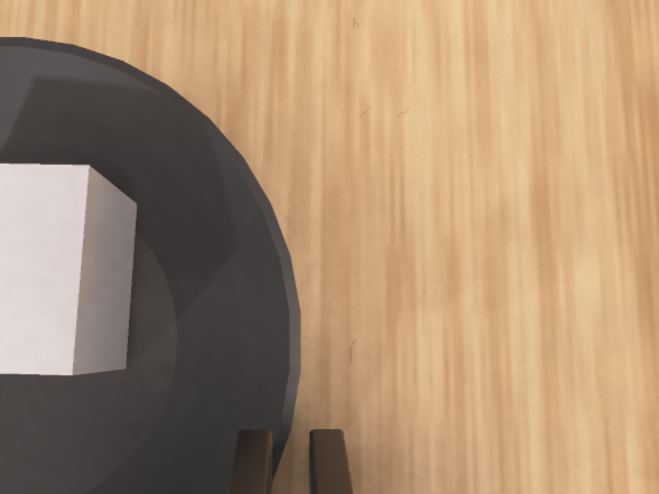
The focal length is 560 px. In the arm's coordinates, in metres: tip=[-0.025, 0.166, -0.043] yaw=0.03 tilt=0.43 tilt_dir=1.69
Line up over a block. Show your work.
Block: at (35, 269)
Where the gripper would land: (295, 432)
Gap right in the image ≈ -0.060 m
Gap up in the image ≈ 0.045 m
Image right, in the arm's axes = (cos(yaw), sin(yaw)) = (cos(0.03), sin(0.03)) = (1.000, 0.030)
Image up, in the arm's axes = (-sin(yaw), cos(yaw)) = (-0.030, 1.000)
Move = gap right * image right + gap up * image up = -0.060 * (1.000, 0.030) + 0.045 * (-0.030, 1.000) = (-0.061, 0.043) m
Goal = tip + move = (-0.025, 0.166) + (-0.061, 0.043) = (-0.086, 0.209) m
Length of the move = sqrt((-0.061)^2 + 0.043^2) = 0.075 m
Lined up before moving (within 0.02 m)? 0.075 >= 0.02, so no
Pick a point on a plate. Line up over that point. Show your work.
Plate: at (181, 316)
Where the gripper would land: (295, 432)
Gap right in the image ≈ -0.034 m
Gap up in the image ≈ 0.035 m
Image right, in the arm's axes = (cos(yaw), sin(yaw)) = (cos(0.03), sin(0.03)) = (1.000, 0.030)
Image up, in the arm's axes = (-sin(yaw), cos(yaw)) = (-0.030, 1.000)
Move = gap right * image right + gap up * image up = -0.034 * (1.000, 0.030) + 0.035 * (-0.030, 1.000) = (-0.035, 0.034) m
Goal = tip + move = (-0.025, 0.166) + (-0.035, 0.034) = (-0.060, 0.200) m
Length of the move = sqrt((-0.035)^2 + 0.034^2) = 0.049 m
Lined up before moving (within 0.02 m)? 0.049 >= 0.02, so no
